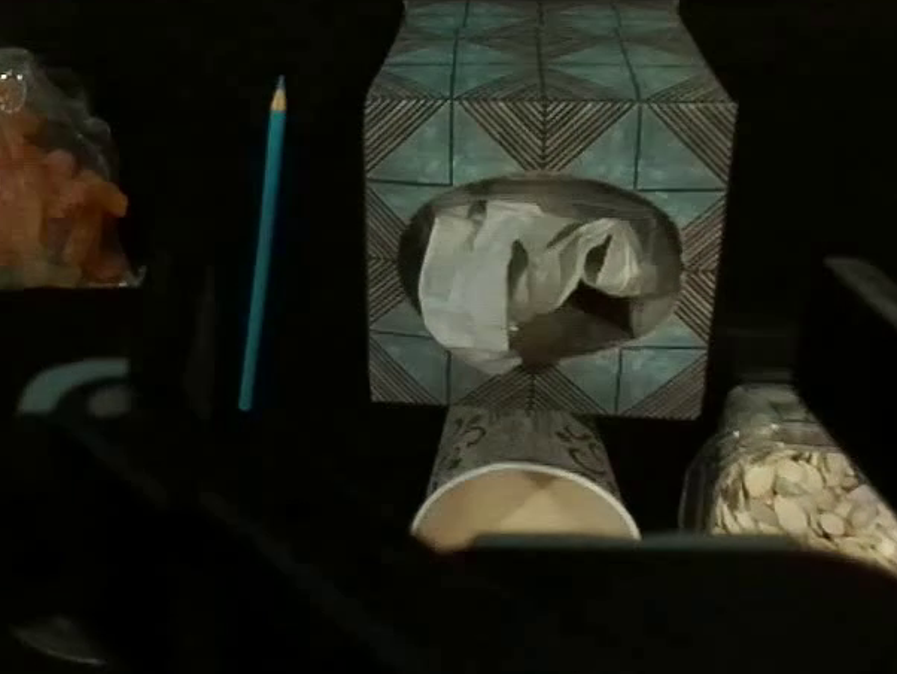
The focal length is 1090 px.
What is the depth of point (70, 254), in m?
0.502
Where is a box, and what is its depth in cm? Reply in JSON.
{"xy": [520, 87], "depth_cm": 33.6}
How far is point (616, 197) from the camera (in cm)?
33.7
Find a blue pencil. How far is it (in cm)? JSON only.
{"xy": [276, 117], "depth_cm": 48.2}
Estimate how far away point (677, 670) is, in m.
0.082
